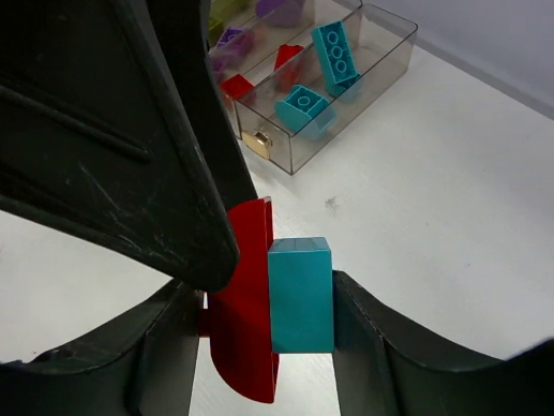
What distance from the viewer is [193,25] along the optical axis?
151 millimetres

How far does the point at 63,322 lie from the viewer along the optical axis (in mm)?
388

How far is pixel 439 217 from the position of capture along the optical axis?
1.384 feet

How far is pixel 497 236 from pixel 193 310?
366 mm

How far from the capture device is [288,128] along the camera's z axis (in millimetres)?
488

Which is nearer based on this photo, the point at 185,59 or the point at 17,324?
the point at 185,59

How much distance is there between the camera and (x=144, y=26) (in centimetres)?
9.2

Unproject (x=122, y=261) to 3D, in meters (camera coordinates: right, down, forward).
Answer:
(-0.155, 0.053, 0.419)

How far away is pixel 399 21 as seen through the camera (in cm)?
50.5

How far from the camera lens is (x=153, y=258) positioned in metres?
0.101

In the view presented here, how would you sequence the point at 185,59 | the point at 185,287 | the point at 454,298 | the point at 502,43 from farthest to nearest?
the point at 502,43 > the point at 454,298 > the point at 185,59 > the point at 185,287

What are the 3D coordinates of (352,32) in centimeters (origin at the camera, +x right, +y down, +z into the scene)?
(9.4, -22.0, 53.7)

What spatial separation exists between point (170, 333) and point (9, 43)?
0.243 ft

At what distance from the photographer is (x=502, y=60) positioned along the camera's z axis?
52.4 cm

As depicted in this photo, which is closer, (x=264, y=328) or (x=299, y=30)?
(x=264, y=328)

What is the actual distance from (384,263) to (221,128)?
275mm

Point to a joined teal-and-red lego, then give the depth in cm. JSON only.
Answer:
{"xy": [300, 295], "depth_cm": 12.6}

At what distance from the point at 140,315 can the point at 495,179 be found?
43.3 centimetres
